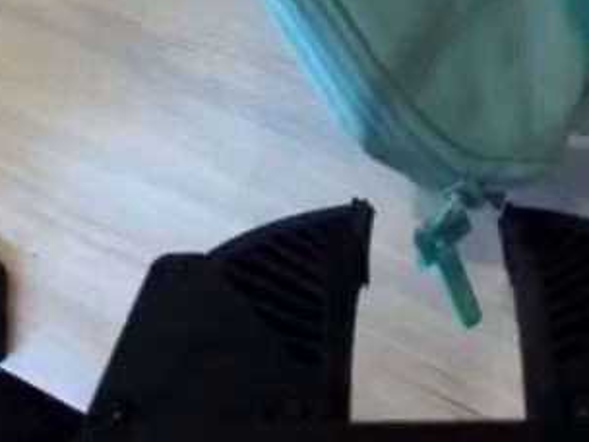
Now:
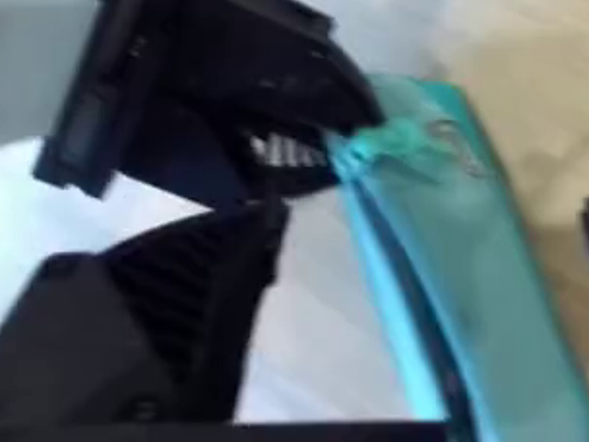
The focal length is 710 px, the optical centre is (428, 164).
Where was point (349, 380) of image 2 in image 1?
[247, 24]
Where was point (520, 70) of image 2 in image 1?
out of view
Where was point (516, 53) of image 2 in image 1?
out of view
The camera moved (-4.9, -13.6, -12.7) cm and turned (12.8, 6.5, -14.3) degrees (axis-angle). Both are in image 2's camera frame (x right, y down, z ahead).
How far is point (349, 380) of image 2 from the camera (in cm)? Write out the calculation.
Match in image 1: (247, 24)
Lens distortion: small
Corrected for the turn = (247, 24) rotated by (-12.8, -6.5, 14.3) degrees = (186, 130)
Disparity in y = 130 - 380 = -250 px
Pixels from centre = 130 - 164 = -34 px
Depth = (focal length * move down - pixels from centre * move ahead) / disparity = (710 * (-13.6) - (-34) * (-12.7)) / (-250) = (-9656 - 431.8) / (-250) = -10087.8 / (-250) = 40.4 cm
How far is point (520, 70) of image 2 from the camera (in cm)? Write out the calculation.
Match in image 1: out of view, so can't triangulate
Estimated depth ~ 37.5 cm
